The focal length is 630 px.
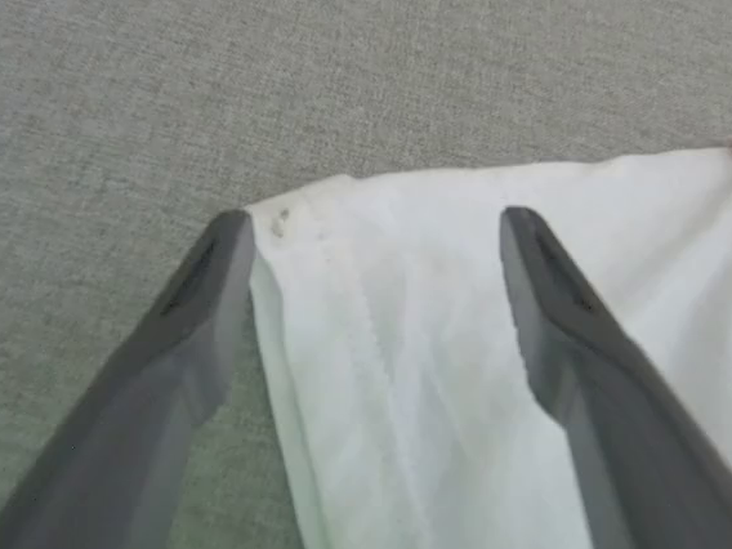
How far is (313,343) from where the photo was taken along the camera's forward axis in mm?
121

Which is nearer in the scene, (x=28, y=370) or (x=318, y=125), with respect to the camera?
(x=28, y=370)

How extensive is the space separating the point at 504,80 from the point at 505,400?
82 mm

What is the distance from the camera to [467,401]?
12.2 cm

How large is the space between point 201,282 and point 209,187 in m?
0.045

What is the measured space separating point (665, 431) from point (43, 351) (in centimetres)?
10.0

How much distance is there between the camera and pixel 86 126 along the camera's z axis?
0.131 metres

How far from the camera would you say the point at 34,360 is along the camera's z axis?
0.113 meters

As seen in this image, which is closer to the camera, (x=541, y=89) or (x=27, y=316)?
(x=27, y=316)

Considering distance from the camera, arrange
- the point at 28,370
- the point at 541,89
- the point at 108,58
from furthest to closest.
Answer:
1. the point at 541,89
2. the point at 108,58
3. the point at 28,370

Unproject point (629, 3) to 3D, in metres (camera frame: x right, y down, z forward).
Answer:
(0.081, -0.082, 0.182)

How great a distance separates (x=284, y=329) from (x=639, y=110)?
112mm

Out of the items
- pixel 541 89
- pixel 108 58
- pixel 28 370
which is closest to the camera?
pixel 28 370

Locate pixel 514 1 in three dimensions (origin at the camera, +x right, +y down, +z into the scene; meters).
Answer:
(0.043, -0.078, 0.171)

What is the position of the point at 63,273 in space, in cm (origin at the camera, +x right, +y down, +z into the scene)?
(-5.8, 0.0, 11.9)

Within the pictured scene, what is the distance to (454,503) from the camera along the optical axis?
0.382 ft

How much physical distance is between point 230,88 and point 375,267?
0.181 feet

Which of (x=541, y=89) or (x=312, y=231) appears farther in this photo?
(x=541, y=89)

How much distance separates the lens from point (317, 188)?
133mm

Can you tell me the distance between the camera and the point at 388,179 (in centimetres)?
13.7

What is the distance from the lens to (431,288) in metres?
0.128

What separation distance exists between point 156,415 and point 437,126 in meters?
0.099

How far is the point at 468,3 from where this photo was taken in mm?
168
